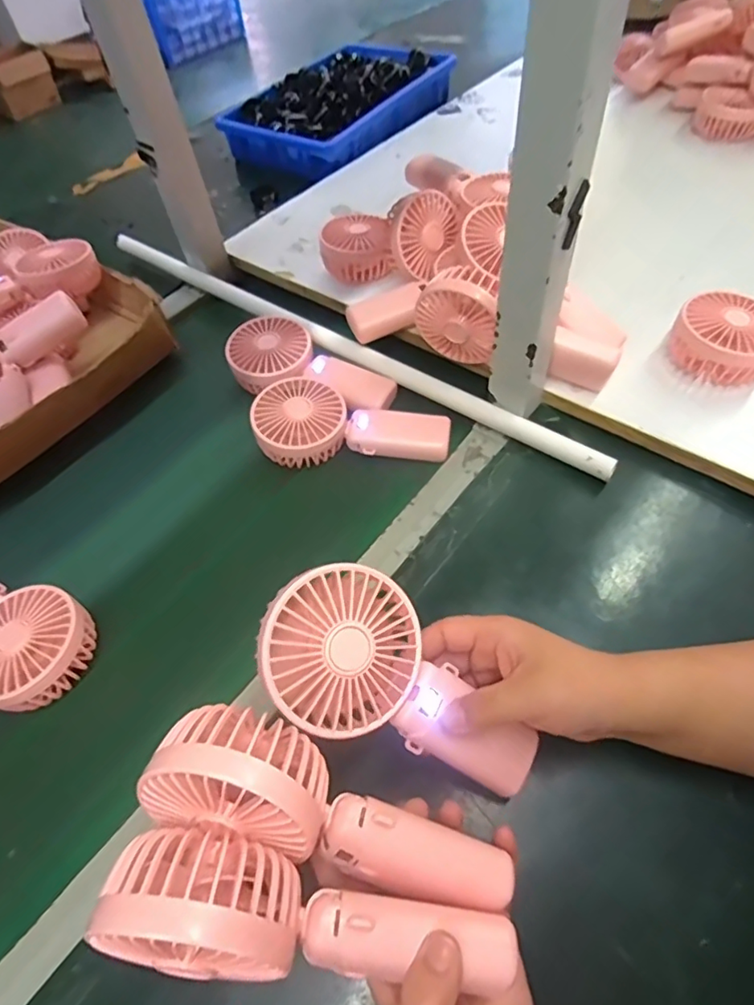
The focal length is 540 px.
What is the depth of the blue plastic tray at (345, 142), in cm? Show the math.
Edges: (244, 164), (438, 54)
Physical span ≈ 35.5 cm
Apparent span = sqrt((438 - 244)^2 + (164 - 54)^2) = 223 px
Depth = focal length * physical span / apparent span = 540 * 35.5 / 223 = 86.0 cm
